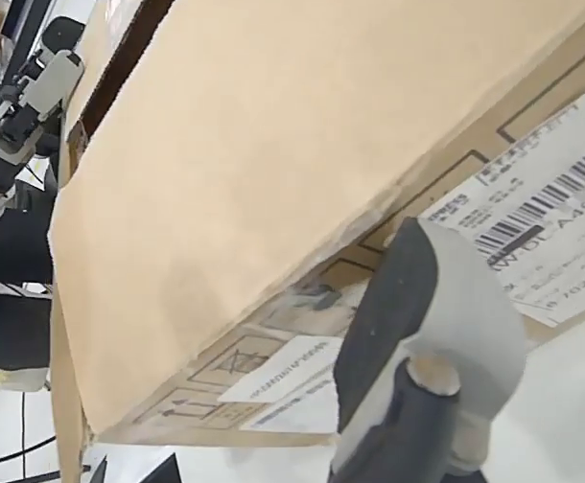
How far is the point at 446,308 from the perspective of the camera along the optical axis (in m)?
0.091

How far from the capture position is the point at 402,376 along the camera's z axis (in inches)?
3.27

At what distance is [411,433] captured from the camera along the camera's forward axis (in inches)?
3.08

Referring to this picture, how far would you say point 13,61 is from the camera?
720mm

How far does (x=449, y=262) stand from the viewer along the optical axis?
0.315 feet
